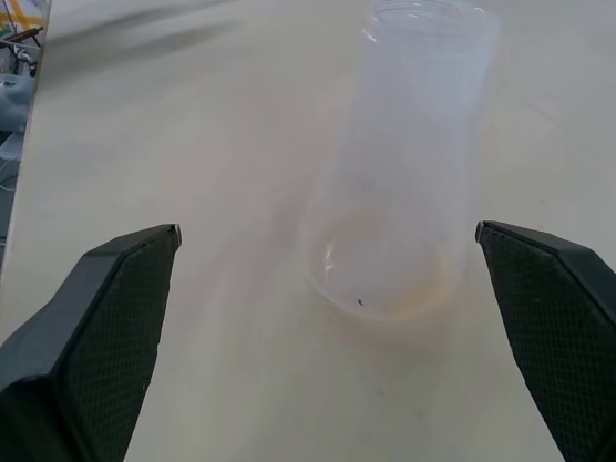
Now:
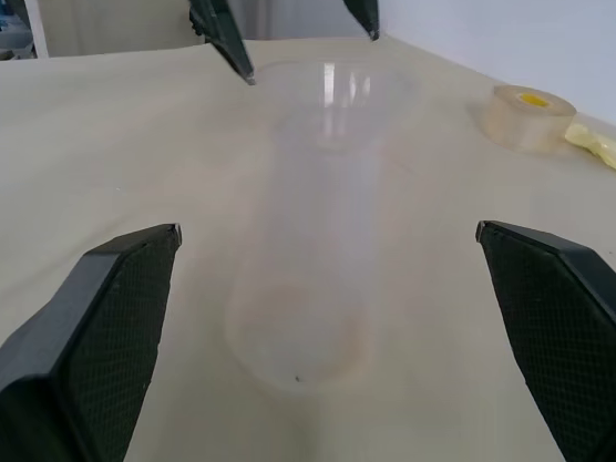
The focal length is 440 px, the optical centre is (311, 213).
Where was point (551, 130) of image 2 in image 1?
out of view
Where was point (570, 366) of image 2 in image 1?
on the gripper
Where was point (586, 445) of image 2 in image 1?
on the gripper
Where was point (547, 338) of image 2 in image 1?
on the gripper
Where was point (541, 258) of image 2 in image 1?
on the gripper
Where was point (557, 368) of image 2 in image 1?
on the gripper
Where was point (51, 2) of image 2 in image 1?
out of view
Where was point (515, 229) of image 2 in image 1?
on the gripper
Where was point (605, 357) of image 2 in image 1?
on the gripper
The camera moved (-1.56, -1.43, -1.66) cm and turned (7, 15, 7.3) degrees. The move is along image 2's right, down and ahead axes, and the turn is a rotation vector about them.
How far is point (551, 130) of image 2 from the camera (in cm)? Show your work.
Match in image 1: out of view, so can't triangulate
Estimated depth ≈ 48.3 cm
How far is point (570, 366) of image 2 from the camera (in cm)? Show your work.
Match in image 1: it moves with the camera, so can't triangulate
Estimated depth ≈ 6.9 cm
